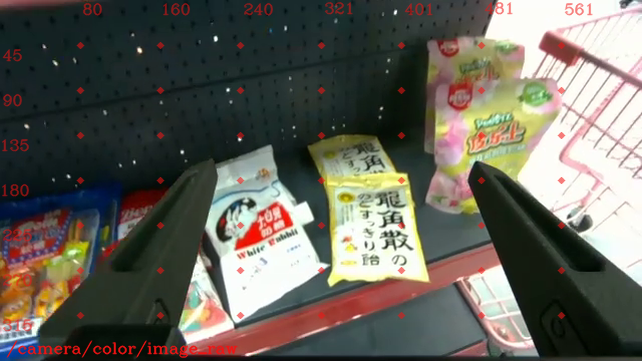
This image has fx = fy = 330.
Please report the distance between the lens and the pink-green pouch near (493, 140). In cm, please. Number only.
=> 45.0
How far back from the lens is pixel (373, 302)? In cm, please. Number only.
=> 44.3
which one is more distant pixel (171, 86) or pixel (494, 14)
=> pixel (494, 14)
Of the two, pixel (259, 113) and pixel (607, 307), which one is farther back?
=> pixel (259, 113)
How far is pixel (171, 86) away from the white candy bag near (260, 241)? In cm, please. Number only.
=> 24.7
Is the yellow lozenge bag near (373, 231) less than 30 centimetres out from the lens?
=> no
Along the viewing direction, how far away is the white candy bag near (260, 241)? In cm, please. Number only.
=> 44.1
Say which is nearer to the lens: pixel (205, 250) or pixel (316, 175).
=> pixel (205, 250)
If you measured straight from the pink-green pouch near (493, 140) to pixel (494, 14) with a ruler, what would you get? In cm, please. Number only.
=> 26.1
